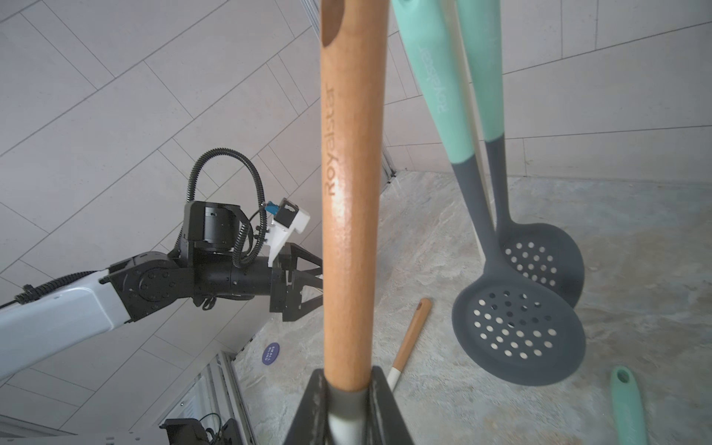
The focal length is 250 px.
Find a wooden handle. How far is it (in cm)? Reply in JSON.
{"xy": [354, 20], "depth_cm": 5.0}
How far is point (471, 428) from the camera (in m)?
0.319
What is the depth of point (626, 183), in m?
0.410
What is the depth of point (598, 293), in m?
0.337
